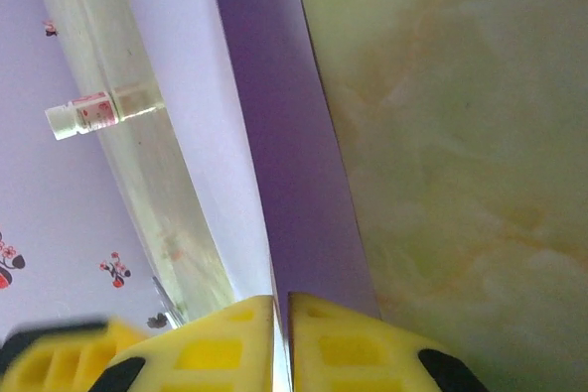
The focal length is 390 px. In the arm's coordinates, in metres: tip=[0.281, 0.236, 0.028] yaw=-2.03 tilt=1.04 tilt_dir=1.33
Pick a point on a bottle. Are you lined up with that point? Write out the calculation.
Bottle: at (89, 113)
Spot straight below the gripper: (334, 280)
Error right in the image: about -0.270 m
Error up in the image: about -0.065 m (measured in the arm's xy plane; from this camera angle, the point appears above the landing spot)
Image right, in the arm's axes = (cos(yaw), sin(yaw)) = (cos(-2.03), sin(-2.03)) = (-0.443, -0.896)
Image up, in the arm's axes = (-sin(yaw), cos(yaw)) = (0.896, -0.443)
Move = error right * image right + error up * image up = -0.270 * (-0.443, -0.896) + (-0.065) * (0.896, -0.443) = (0.061, 0.271) m
Target = tip + move = (0.281, 0.236) + (0.061, 0.271) = (0.342, 0.507) m
Distance to move = sqrt(0.061^2 + 0.271^2) = 0.278 m
Lined up (within 0.02 m)? 0.278 >= 0.02, so no
